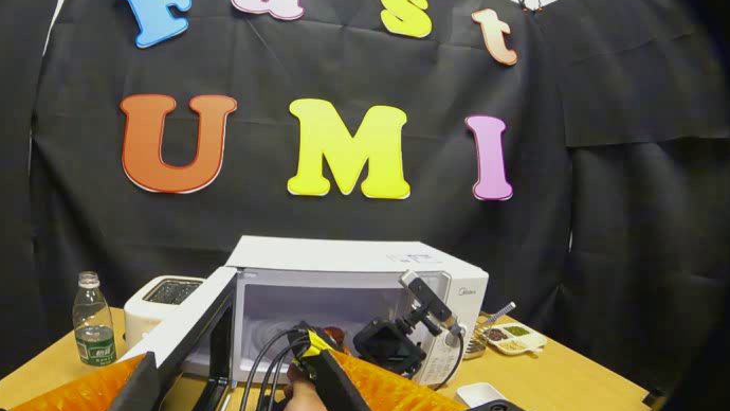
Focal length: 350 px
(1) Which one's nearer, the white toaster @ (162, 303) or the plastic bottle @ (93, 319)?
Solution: plastic bottle
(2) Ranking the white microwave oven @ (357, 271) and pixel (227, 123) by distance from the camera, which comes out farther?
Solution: pixel (227, 123)
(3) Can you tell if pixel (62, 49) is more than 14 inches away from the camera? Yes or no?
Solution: Yes.
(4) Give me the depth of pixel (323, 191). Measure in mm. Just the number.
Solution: 851
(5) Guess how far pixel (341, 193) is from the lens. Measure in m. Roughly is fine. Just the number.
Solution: 0.87
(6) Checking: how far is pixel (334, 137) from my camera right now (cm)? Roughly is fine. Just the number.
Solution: 87
